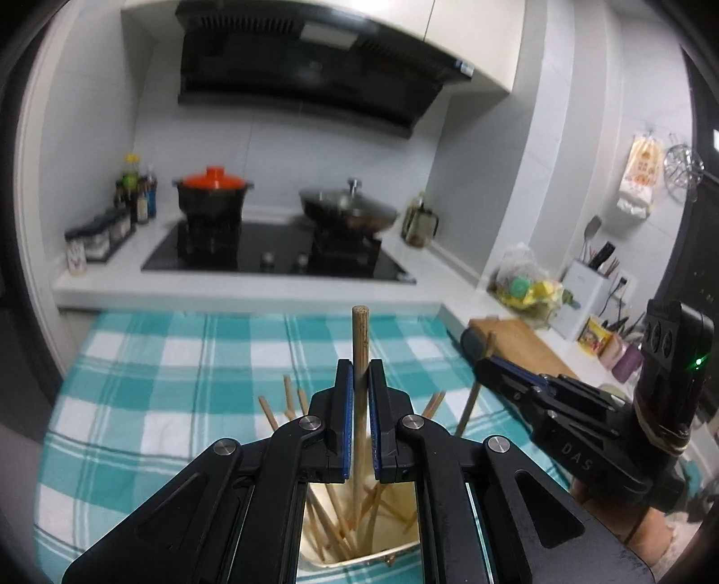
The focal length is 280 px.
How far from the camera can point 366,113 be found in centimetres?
84.2

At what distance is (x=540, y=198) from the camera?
782 millimetres

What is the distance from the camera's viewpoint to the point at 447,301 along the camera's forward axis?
0.752 m

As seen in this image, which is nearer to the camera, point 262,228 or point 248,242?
point 248,242

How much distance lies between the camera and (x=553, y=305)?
727 millimetres

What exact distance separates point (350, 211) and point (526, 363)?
57.2cm

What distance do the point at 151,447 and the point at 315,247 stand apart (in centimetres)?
70.7

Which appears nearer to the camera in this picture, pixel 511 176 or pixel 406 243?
pixel 511 176

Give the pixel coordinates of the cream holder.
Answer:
(396, 545)

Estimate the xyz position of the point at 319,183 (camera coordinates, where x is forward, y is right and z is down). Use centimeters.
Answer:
(102.9, -15.0, -45.2)

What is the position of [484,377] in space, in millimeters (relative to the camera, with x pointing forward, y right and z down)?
(169, 86, 54)

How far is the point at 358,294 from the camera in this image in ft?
2.185

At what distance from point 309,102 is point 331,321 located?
73.8 centimetres

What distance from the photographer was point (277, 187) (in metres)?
0.982

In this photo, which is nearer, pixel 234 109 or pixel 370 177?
pixel 234 109

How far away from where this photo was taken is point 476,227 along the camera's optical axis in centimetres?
90.4

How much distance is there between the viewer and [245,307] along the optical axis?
0.555 metres

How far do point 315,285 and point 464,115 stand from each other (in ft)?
3.051
